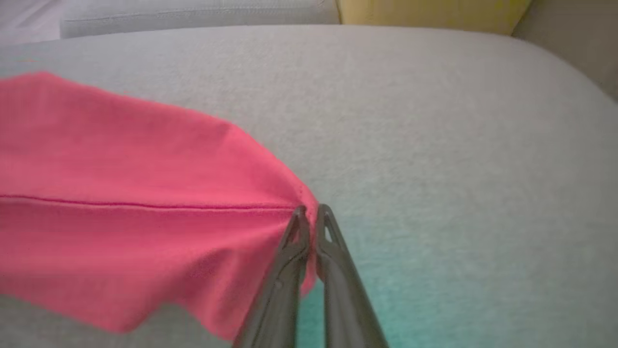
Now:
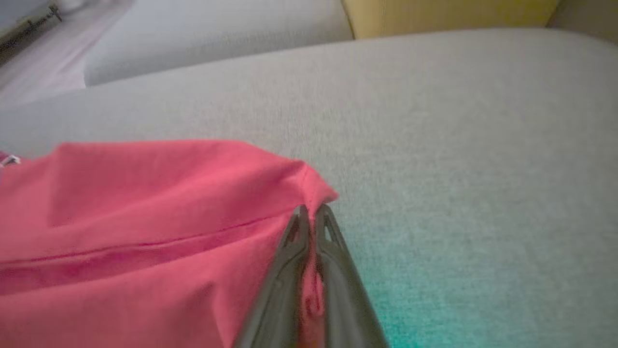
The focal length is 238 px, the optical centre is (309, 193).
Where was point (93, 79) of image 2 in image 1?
[70, 32]
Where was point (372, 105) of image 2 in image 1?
[358, 81]
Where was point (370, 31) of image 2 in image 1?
[357, 18]
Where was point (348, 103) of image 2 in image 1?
[338, 77]
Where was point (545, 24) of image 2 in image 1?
[511, 32]
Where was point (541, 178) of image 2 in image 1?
[486, 149]
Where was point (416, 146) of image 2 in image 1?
[392, 117]
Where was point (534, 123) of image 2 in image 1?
[486, 108]
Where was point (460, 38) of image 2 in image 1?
[436, 34]
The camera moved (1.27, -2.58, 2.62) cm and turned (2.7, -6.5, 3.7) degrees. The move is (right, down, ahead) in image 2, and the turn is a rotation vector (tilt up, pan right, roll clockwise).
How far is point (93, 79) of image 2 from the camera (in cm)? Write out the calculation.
Match in image 1: (70, 32)
Lens distortion: too large to triangulate
Depth by eye: about 45.2 cm
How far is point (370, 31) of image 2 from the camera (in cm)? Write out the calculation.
Match in image 1: (357, 18)
Lens distortion: small
Corrected for the turn = (357, 18) rotated by (-2.7, 6.5, -3.7) degrees = (373, 27)
Parallax in y = 27 - 31 = -4 px, too small to triangulate
Depth by eye: about 40.5 cm
